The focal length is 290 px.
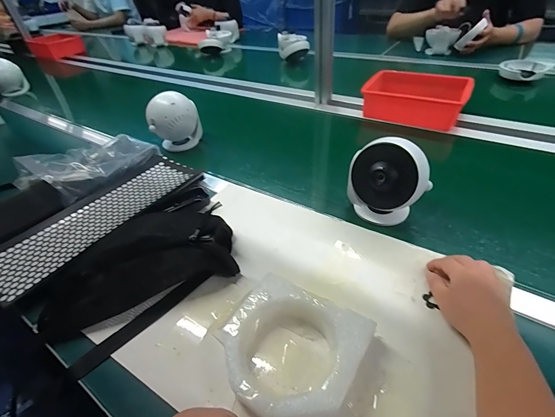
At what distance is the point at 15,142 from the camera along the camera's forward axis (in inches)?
39.24

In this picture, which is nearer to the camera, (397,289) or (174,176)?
(397,289)

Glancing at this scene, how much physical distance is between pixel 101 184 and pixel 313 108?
59.4cm

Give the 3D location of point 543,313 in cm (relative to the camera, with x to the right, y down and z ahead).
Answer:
(32.9, 12.9, 36.4)

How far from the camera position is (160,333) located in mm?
385

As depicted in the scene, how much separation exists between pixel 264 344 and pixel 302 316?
58 millimetres

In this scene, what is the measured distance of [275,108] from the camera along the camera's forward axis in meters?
0.875

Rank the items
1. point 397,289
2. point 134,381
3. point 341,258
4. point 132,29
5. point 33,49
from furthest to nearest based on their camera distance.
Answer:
point 33,49
point 132,29
point 341,258
point 397,289
point 134,381

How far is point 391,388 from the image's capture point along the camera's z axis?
31.2 centimetres

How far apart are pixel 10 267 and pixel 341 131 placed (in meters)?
0.809

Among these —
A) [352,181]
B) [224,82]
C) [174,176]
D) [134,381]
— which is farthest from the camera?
[224,82]

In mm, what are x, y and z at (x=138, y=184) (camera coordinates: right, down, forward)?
(-281, -49, 598)

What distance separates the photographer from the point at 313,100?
0.914 metres

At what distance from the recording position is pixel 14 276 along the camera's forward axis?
44.9 centimetres

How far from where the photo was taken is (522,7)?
4.197 feet

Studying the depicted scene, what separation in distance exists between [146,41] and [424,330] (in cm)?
197.1

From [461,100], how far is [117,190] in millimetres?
769

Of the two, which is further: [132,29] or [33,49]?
[33,49]

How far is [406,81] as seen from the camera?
0.808m

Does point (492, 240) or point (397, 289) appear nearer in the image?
point (397, 289)

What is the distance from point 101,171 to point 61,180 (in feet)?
0.235

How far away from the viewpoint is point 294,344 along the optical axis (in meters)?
0.362

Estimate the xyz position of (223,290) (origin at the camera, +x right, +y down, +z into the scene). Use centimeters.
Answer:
(-7.8, 11.8, 42.6)
